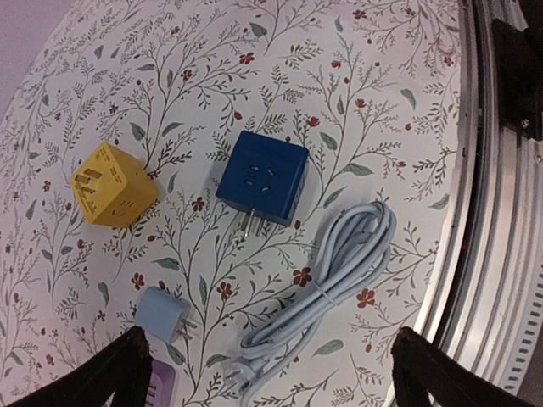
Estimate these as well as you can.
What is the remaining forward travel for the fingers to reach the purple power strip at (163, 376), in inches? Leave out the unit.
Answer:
2.9
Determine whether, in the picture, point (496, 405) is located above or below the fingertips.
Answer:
below
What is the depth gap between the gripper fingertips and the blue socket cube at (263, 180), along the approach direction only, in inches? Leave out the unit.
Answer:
5.6
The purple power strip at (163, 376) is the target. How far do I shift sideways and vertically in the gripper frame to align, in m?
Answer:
left by 0.101; down by 0.163
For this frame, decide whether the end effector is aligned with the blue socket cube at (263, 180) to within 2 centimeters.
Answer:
yes
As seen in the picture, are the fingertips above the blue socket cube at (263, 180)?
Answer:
no
